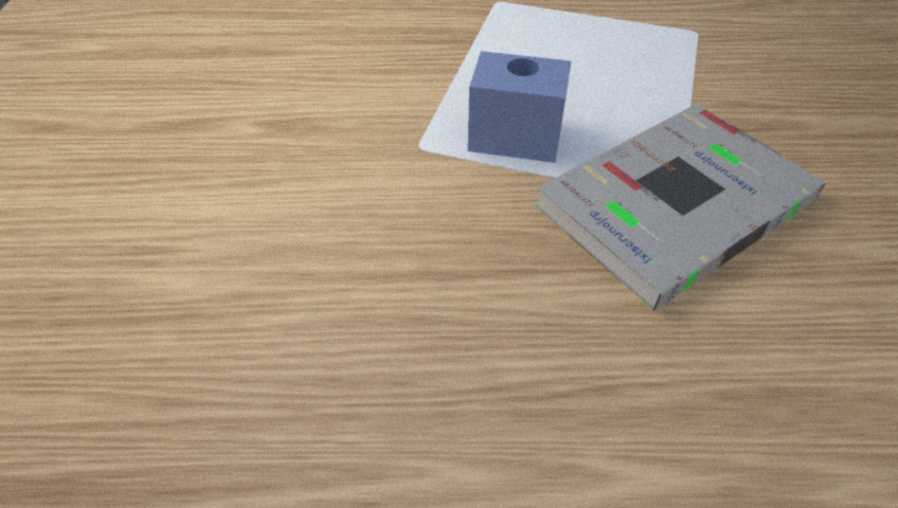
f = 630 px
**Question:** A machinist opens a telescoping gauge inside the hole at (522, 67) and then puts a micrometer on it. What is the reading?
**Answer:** 1.2 inches.

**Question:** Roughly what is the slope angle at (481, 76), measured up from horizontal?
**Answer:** 0 degrees.

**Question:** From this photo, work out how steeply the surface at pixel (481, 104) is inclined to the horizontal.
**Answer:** 90 degrees.

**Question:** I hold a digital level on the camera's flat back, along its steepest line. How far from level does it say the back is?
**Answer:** 41 degrees.

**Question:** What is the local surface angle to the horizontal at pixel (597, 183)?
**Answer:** 0 degrees.

